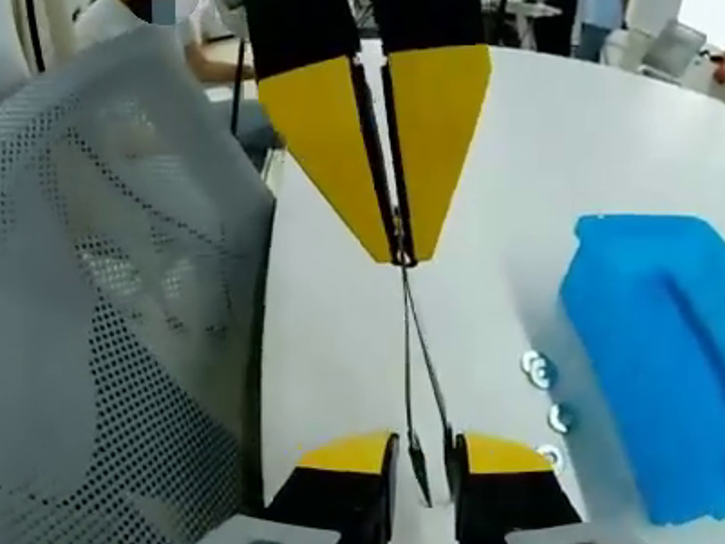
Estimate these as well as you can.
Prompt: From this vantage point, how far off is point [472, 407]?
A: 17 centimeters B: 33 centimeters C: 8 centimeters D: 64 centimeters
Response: A

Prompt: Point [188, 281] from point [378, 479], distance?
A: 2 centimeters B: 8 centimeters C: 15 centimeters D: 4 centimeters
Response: C

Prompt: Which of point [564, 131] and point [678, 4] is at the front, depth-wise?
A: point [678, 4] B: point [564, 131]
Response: B

